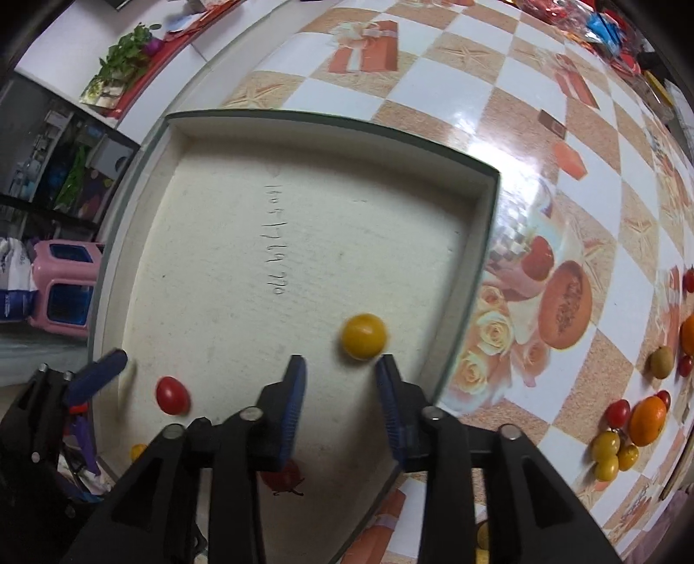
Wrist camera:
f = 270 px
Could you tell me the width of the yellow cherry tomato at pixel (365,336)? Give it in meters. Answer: Something like 0.02 m.
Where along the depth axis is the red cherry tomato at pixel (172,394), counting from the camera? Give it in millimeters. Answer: Roughly 125 mm from the viewpoint.
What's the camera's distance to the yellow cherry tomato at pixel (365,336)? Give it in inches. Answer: It's 5 in away.
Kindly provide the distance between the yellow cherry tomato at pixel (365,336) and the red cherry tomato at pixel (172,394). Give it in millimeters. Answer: About 116 mm apart.
